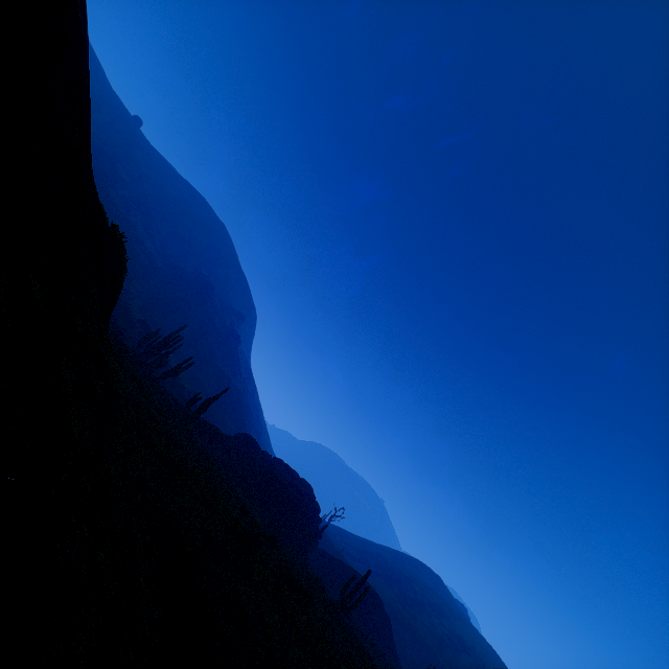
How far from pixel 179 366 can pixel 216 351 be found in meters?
47.8

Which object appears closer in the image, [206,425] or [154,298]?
[206,425]

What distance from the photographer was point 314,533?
34656mm

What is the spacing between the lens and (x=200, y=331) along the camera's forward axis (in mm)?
70312

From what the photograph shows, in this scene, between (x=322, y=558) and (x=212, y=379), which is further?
(x=212, y=379)

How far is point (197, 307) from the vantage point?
73.4 meters

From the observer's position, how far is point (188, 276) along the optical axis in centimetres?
7981

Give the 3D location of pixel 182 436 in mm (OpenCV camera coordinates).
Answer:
(-7985, 5351, 17562)

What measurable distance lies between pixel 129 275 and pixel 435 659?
268 feet

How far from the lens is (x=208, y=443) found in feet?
99.2

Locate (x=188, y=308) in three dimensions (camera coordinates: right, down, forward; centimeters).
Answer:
(-3082, -541, 7069)

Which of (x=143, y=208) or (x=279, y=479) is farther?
(x=143, y=208)

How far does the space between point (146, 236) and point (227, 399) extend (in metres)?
42.0

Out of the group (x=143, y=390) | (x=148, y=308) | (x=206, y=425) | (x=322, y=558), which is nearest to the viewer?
(x=143, y=390)

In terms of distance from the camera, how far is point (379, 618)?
3700 centimetres

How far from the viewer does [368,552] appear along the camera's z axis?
77562 millimetres

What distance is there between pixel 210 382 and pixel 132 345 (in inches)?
1052

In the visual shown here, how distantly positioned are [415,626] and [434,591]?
2212cm

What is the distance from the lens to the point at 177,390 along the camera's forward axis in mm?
44562

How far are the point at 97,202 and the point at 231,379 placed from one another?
2718 inches

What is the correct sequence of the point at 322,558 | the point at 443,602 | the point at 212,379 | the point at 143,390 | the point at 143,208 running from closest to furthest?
the point at 143,390
the point at 322,558
the point at 212,379
the point at 443,602
the point at 143,208

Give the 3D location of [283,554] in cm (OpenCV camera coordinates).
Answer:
(-269, 1167, 1773)

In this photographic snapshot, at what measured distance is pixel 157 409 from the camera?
1602cm
